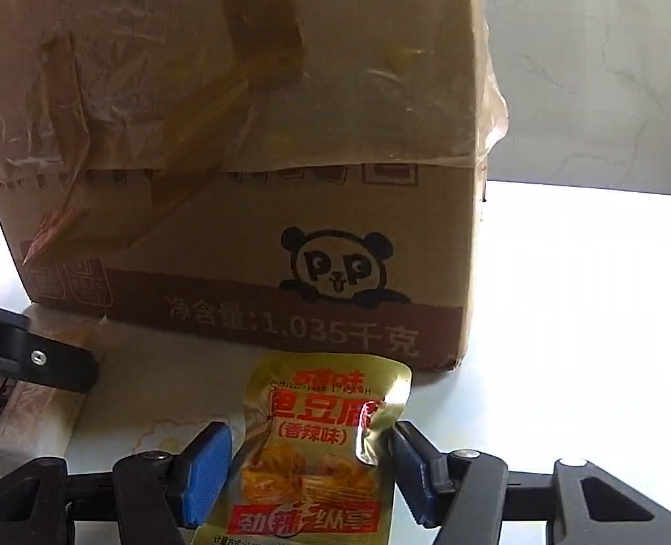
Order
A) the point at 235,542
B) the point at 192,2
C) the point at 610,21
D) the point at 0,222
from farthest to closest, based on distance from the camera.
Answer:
the point at 610,21 > the point at 0,222 > the point at 192,2 > the point at 235,542

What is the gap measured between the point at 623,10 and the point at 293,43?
1555mm

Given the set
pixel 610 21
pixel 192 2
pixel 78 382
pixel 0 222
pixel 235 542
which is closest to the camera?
pixel 235 542

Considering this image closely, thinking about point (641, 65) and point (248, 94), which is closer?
point (248, 94)

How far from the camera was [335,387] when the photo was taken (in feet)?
0.448

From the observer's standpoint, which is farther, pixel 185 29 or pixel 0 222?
pixel 0 222

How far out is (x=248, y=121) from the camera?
6.93 inches

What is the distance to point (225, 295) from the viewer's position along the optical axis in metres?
0.231

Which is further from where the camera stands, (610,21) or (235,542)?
(610,21)

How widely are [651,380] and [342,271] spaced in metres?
0.152

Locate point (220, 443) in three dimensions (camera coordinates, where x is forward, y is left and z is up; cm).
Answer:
(11.3, 2.8, -4.2)

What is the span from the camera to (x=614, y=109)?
4.381 ft

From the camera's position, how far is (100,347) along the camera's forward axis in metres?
0.253

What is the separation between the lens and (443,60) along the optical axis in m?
0.149

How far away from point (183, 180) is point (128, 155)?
0.035 metres

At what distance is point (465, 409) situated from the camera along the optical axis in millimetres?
192

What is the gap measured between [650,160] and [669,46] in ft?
1.320

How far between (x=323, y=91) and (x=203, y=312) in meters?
0.131

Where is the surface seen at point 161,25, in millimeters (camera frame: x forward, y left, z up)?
(169, 68, 100)

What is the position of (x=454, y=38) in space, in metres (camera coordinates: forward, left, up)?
(0.144, -0.039, 0.077)

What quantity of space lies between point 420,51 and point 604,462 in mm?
161

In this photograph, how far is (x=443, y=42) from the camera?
14.5cm

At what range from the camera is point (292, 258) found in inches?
8.19
